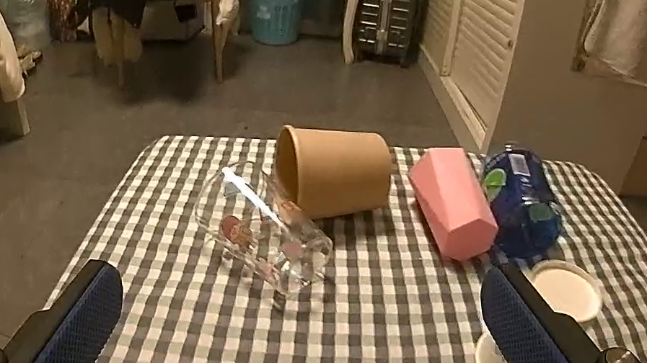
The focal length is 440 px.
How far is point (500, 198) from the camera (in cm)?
37.4
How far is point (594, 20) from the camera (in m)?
1.05
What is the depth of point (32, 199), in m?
1.16
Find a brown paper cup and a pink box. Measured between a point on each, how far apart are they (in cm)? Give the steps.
Brown paper cup: pixel (331, 171), depth ~ 36.9 cm
Pink box: pixel (447, 191), depth ~ 37.3 cm
Difference in the image plane ~ 10.5 cm
Depth difference = 37.3 - 36.9 = 0.4 cm
Straight-line distance = sqrt(difference in the image plane**2 + depth difference**2) = sqrt(10.5**2 + 0.4**2) = 10.5 cm
